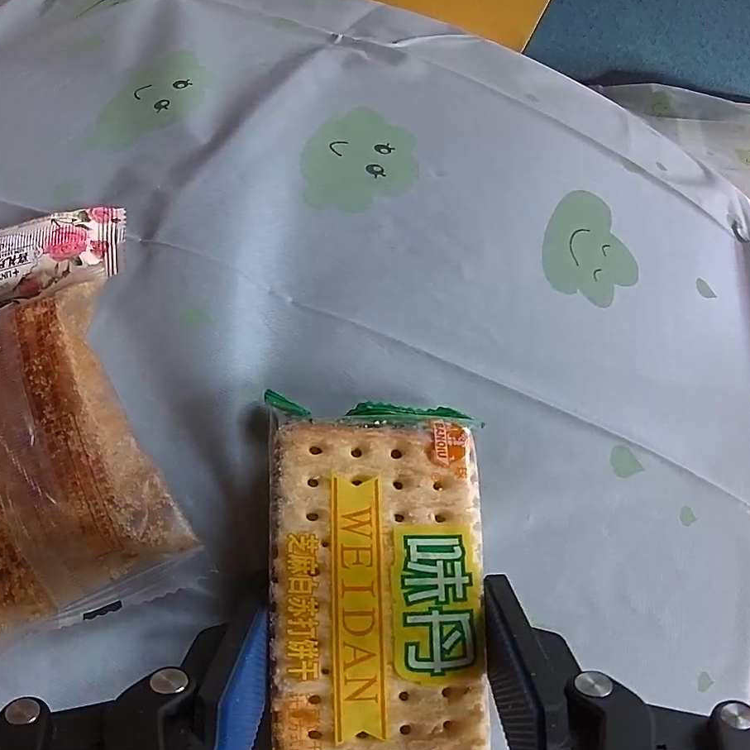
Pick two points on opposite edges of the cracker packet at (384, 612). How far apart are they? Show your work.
Actual size ≈ 4.4 cm
Edges: (272, 615), (482, 610)
Size in pixels = √((482 − 272)² + (615 − 610)²) = 210 px
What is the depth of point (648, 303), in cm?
18.1
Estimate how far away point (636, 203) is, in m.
0.20
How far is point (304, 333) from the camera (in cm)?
14.2
